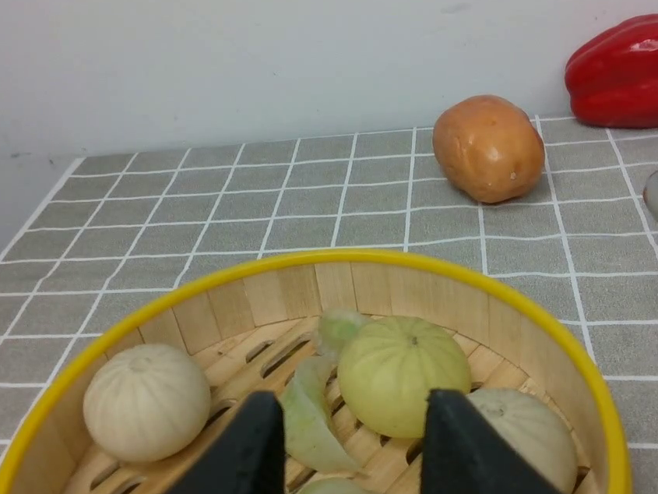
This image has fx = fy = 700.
Compute the norm of the vector from the surface at (169, 401) to the surface at (413, 336). Report lengths in meters. Use a full sentence. The distance of the surface at (169, 401) from the surface at (413, 336) is about 0.094m.
How much distance separates the camera from the surface at (547, 289) (meters)? Use a full sentence. The surface at (547, 289) appears at a camera distance of 0.306m.
Nearer to camera: the surface at (600, 217), or the surface at (446, 75)? Use a full sentence. In the depth comparison of the surface at (600, 217) and the surface at (446, 75), the closer one is the surface at (600, 217).
Please report the distance between the lens and the surface at (413, 336). Report lengths in meters. Use a full sentence. Relative to the camera, the surface at (413, 336) sits at a depth of 0.269m.
